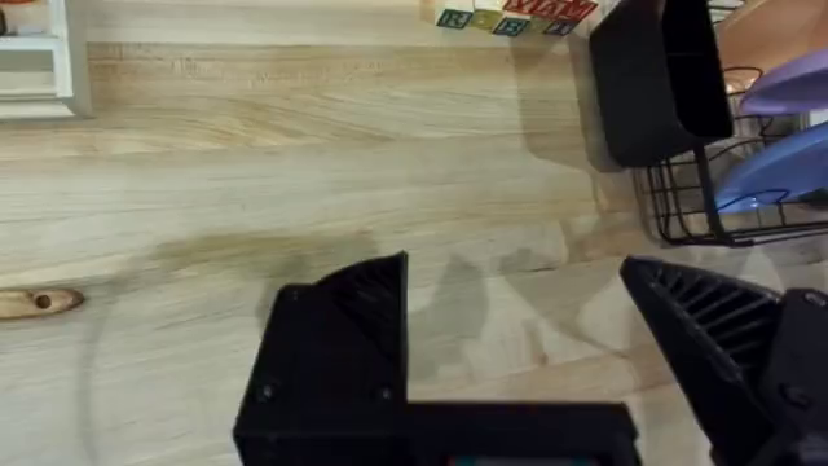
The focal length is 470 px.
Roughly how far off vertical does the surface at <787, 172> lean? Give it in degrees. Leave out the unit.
27
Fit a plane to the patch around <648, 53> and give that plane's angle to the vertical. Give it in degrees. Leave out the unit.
7
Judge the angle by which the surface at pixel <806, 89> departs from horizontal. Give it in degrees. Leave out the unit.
89
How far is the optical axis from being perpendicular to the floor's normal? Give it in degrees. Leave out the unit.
70
